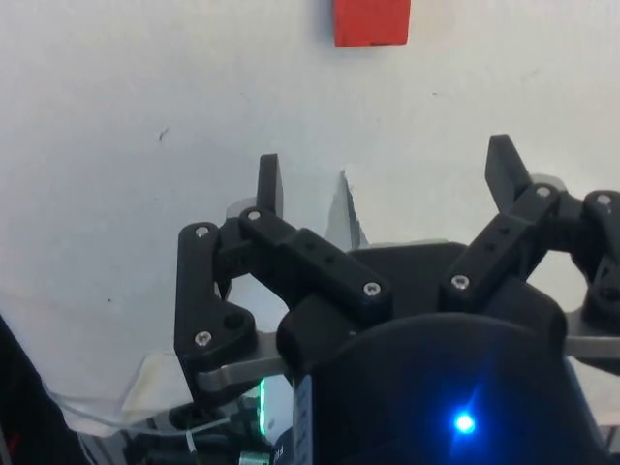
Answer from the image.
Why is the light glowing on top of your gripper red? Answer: It isn't red; it's blue.
Would you say the spot at pixel <191, 448> or the red cube seen at <371, 22> is farther from the camera? Answer: The spot at pixel <191, 448> is the more distant one.
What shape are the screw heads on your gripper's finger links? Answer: Round
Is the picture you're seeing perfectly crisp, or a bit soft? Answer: The picture is a bit soft, with fine details slightly blurred.
Judging from the image, how far is the spot at pixel <191, 448> from the red cube seen at <371, 22>? Report lengths in cm. No need to be exact. Answer: roughly 57 cm
The spot at pixel <387, 33> and the spot at pixel <418, 174>: distance? Report lengths in cm. No need to be exact. Answer: About 16 cm, straight-line.
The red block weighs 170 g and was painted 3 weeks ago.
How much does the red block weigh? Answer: 170 g
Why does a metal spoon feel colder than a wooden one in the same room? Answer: Metal conducts heat away from your hand faster than wood does.
